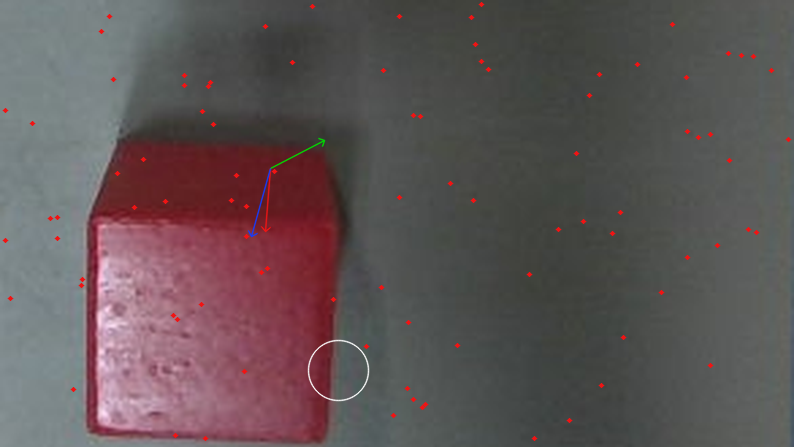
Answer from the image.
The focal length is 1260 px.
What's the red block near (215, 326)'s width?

The red block near (215, 326): about 48mm.

